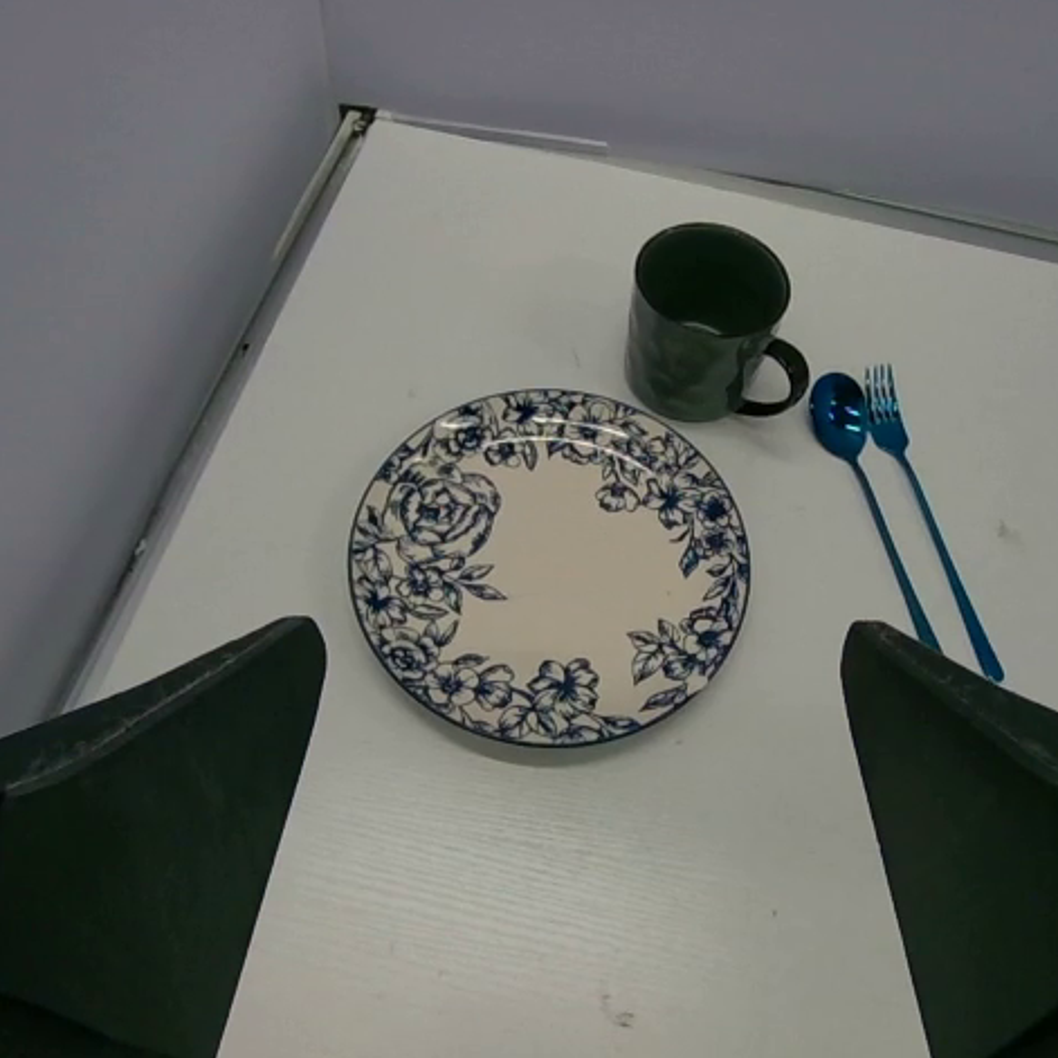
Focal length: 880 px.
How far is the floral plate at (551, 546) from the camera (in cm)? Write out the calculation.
Real span ≈ 21.4 cm
Opposite edges: (349, 568), (749, 568)
Span in pixels = 749 − 349 = 400 px
Distance = focal length × real span / span in pixels = 880 × 21.4 / 400 = 47.1 cm
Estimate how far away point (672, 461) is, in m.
0.517
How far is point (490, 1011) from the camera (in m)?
0.385
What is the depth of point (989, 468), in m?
0.559
